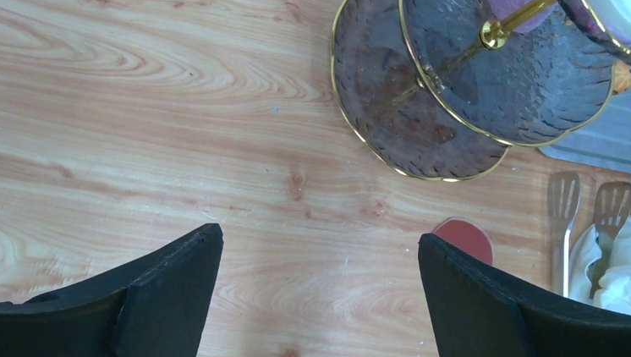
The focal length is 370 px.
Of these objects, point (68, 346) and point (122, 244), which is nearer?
point (68, 346)

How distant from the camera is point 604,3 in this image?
0.158 m

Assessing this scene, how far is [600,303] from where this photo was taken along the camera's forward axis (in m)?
0.369

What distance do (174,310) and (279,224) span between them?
0.264m

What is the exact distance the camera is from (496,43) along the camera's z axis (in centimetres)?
29.9

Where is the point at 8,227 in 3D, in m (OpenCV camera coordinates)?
(-0.267, 0.042, 0.316)

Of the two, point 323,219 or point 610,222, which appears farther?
point 610,222

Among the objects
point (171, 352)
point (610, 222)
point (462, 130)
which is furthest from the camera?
point (610, 222)

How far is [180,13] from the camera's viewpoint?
1.187 feet

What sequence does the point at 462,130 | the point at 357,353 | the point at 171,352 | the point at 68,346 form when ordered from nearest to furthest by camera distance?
the point at 68,346 → the point at 171,352 → the point at 357,353 → the point at 462,130

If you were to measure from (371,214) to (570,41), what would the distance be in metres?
0.235

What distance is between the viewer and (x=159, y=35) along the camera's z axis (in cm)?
35.6

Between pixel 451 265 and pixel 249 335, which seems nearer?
pixel 451 265

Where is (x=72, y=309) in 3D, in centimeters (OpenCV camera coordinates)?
(-4.2, 2.3, 6.3)

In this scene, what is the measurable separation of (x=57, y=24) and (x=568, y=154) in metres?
0.568

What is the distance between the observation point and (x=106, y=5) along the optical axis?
0.347m

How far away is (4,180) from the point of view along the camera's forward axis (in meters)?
0.318

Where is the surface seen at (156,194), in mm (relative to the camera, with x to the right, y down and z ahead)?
(-149, 15, 344)

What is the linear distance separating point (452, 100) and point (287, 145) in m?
0.170

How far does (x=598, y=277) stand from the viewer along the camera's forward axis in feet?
1.297

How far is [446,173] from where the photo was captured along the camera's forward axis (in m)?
0.375

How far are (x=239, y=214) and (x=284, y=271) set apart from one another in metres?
0.072

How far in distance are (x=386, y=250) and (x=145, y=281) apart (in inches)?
12.91
